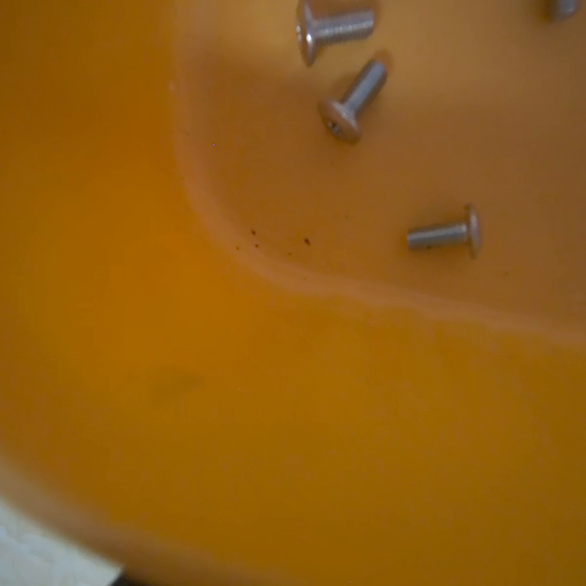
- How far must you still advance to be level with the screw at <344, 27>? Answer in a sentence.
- Along the tool axis, the screw at <344, 27> sits beyond the tool tip by 0.029 m.
